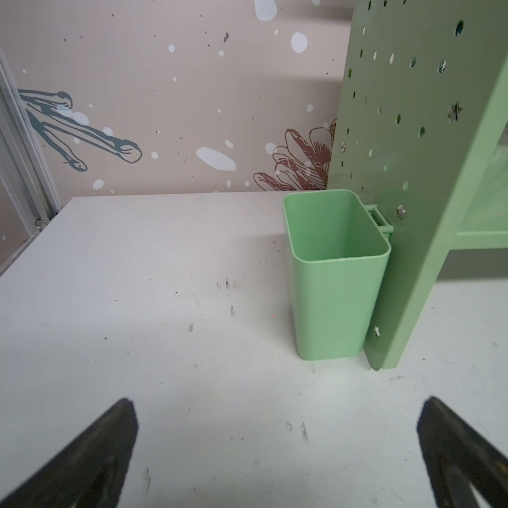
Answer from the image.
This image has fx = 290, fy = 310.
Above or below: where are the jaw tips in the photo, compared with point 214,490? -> Above
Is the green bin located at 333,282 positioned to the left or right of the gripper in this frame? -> Right
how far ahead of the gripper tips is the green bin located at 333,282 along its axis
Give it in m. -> 0.09 m
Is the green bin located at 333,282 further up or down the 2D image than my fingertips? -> Up
